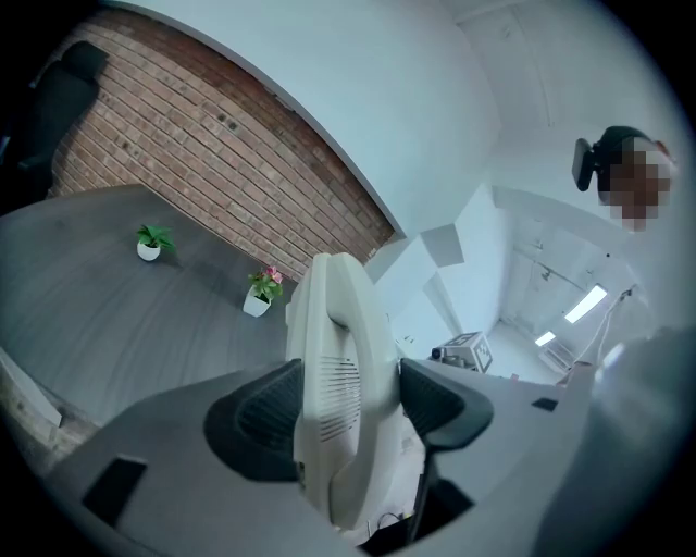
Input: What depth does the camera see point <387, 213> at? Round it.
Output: 35 inches
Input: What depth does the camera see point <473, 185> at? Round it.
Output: 31 inches
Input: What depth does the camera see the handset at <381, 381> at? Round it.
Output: 3 inches
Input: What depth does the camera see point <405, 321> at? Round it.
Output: 65 inches
